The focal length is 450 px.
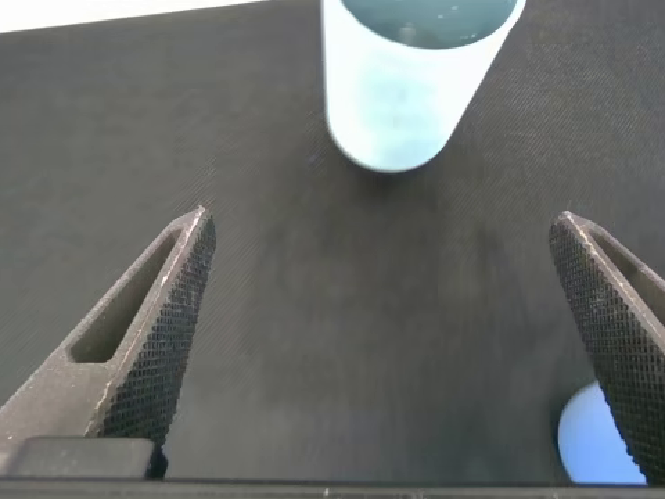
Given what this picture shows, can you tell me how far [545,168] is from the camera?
239 millimetres

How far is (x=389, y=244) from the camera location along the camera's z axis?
227 mm

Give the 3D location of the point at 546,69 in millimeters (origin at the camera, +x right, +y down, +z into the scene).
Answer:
(125, -105, 257)

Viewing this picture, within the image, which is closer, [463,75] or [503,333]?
[463,75]

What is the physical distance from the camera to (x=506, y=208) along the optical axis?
23.2cm

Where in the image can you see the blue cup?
(581, 441)

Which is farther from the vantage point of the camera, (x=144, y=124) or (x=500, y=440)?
(x=144, y=124)

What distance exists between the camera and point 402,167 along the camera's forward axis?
0.22 metres

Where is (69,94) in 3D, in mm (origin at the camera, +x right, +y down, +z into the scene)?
(-145, -85, 248)

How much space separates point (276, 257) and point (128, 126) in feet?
0.36

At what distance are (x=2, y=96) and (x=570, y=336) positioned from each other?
1.065ft

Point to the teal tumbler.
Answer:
(412, 83)

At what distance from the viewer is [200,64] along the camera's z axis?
0.25m

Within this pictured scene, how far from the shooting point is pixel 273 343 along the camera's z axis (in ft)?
0.70

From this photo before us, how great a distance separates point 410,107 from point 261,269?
0.348ft

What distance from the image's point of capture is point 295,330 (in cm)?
21.5

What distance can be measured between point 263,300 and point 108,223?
8.9cm

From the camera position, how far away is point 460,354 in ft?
0.70

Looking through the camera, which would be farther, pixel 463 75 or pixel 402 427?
pixel 402 427
